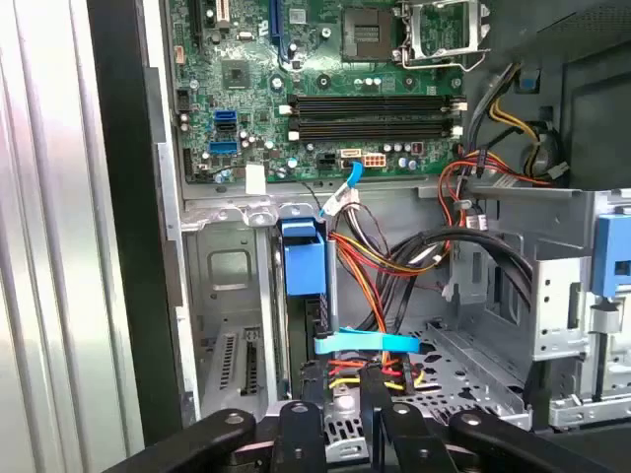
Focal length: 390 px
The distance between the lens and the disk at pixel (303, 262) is 207 millimetres.
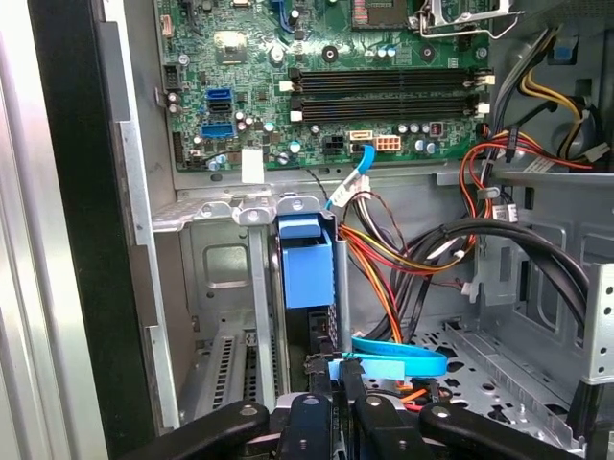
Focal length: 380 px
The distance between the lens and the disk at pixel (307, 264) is 163 millimetres.
